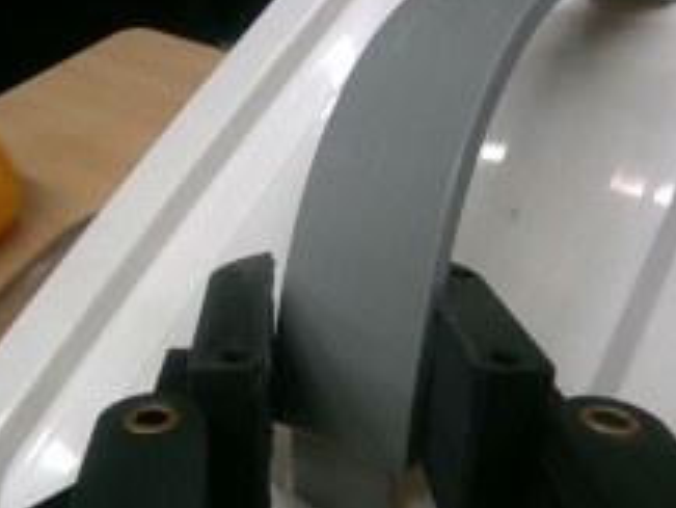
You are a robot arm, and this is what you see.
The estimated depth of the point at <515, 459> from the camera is 7.7 cm.
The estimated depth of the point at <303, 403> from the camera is 9.5 cm.
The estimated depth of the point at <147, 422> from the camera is 7.1 cm.
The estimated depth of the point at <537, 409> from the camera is 7.5 cm.
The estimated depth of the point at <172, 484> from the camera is 6.0 cm.
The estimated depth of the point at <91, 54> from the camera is 71.0 cm.
